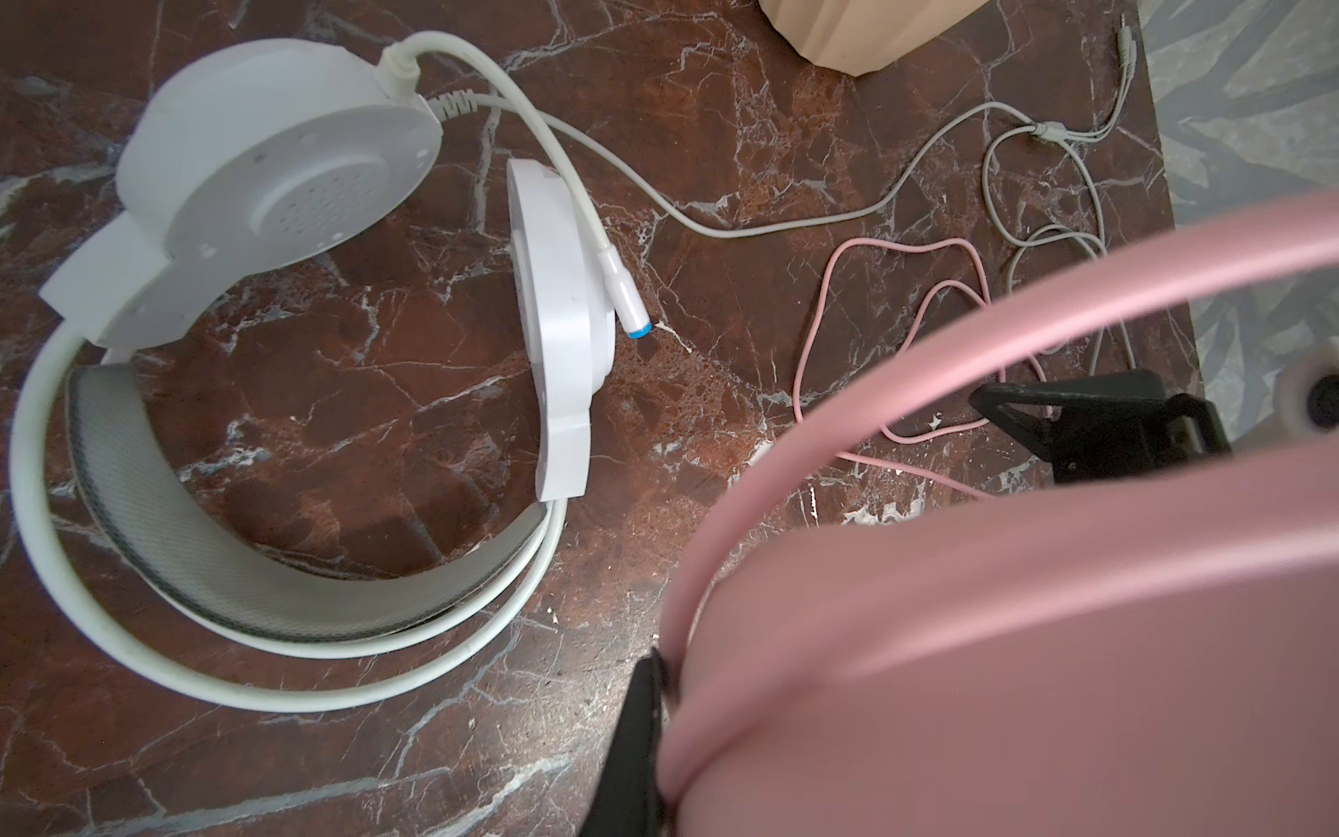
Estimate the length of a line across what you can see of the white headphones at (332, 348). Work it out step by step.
Physical size ≈ 22.5 cm
Endpoints: (168, 687), (478, 50)
Size in the image = sqrt((478 - 168)^2 + (687 - 50)^2) = 708 px
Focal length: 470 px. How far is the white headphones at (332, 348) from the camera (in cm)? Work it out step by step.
Distance = focal length * physical size / size in the image = 470 * 22.5 / 708 = 14.9 cm
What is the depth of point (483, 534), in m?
0.241
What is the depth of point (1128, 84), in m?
0.469
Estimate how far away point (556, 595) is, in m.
0.253
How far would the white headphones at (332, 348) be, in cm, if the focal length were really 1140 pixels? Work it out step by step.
Distance = focal length * physical size / size in the image = 1140 * 22.5 / 708 = 36.2 cm
